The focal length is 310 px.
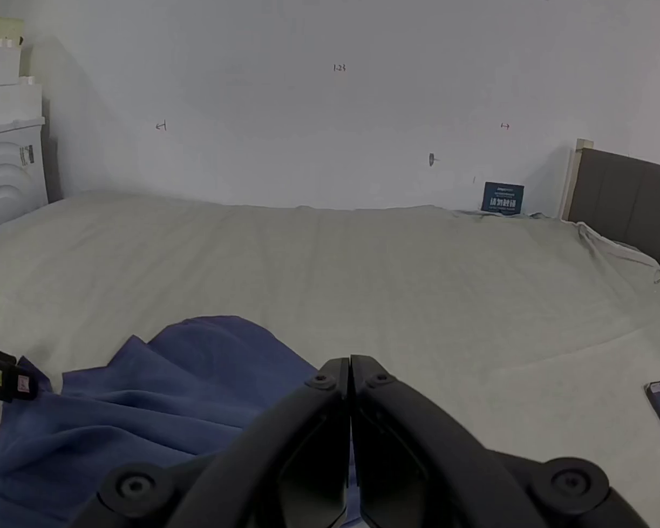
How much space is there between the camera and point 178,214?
32.64 inches

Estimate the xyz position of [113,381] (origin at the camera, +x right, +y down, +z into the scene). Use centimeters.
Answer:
(-24.7, 14.1, 28.3)

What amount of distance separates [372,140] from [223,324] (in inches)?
31.44

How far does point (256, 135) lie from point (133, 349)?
0.826 meters

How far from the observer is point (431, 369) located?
0.355 metres

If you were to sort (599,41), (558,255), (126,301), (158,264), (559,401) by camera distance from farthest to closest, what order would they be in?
(599,41), (558,255), (158,264), (126,301), (559,401)

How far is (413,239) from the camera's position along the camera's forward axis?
0.731m

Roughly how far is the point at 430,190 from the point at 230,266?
0.758m

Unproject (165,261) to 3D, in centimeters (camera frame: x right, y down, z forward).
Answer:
(-33.0, 0.3, 56.7)

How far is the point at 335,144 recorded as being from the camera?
0.965m

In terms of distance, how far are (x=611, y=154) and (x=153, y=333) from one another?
4.235ft

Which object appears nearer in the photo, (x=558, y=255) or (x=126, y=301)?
(x=126, y=301)

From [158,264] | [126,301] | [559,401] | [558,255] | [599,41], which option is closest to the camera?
[559,401]

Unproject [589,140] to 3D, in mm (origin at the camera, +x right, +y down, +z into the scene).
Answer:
(1068, -483, 888)

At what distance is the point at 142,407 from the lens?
0.253 m

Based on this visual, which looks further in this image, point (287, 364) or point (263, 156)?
point (263, 156)

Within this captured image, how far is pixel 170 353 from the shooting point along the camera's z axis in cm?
33.7

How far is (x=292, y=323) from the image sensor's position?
0.432 metres

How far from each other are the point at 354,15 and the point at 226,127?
572 millimetres

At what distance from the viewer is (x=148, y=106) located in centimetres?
91.3

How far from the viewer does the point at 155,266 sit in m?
0.544

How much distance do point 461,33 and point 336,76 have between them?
18.32 inches

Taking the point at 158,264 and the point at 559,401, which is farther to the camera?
the point at 158,264
